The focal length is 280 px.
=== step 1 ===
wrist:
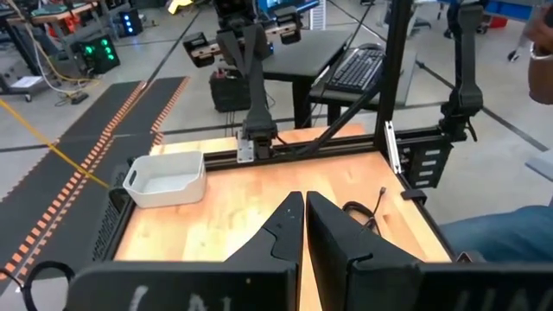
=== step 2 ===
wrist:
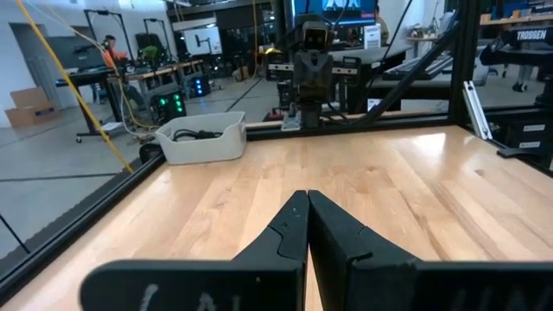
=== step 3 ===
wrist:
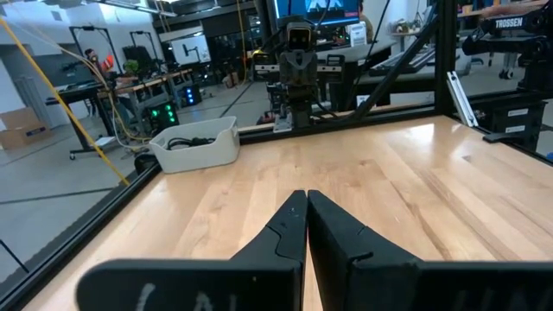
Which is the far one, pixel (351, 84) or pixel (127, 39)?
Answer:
Pixel (127, 39)
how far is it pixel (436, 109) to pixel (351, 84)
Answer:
Approximately 0.37 meters
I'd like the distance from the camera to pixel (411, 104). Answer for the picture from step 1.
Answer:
Approximately 2.91 meters
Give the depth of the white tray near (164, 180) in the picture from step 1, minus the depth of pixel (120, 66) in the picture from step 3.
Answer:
-3.95 meters
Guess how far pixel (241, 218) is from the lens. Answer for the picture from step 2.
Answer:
Approximately 0.42 meters
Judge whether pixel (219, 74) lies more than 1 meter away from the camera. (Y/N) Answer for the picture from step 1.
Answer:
Y
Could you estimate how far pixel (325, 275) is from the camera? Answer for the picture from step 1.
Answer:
Approximately 0.08 meters
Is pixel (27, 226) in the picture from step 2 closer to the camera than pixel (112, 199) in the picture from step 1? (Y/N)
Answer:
N
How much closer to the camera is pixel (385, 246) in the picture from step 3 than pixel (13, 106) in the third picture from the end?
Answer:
3.32 meters
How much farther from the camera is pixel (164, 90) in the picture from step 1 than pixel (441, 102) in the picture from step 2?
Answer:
2.58 meters
